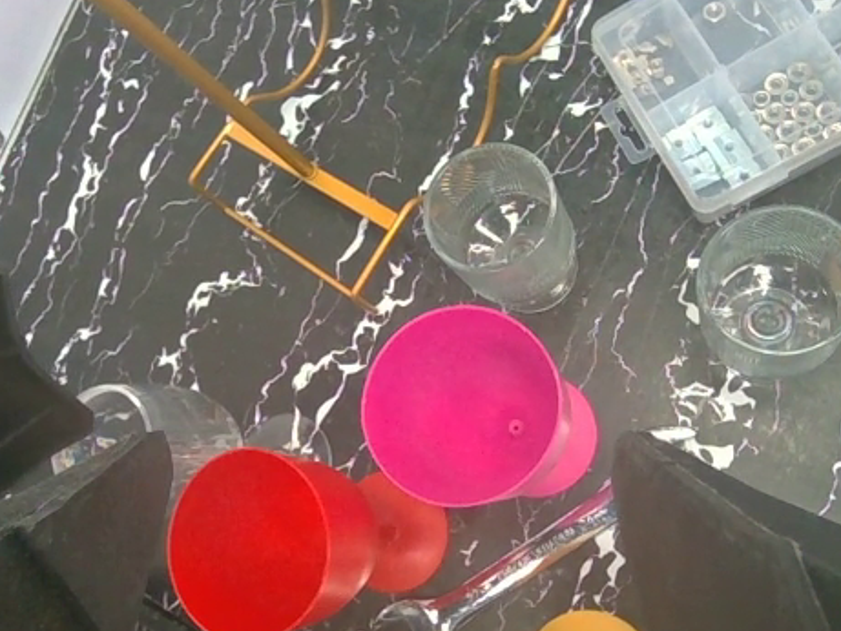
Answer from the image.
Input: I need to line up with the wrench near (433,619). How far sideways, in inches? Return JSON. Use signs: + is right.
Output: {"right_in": 0.9}
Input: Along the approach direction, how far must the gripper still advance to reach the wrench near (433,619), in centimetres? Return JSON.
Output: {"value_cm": 9.7}
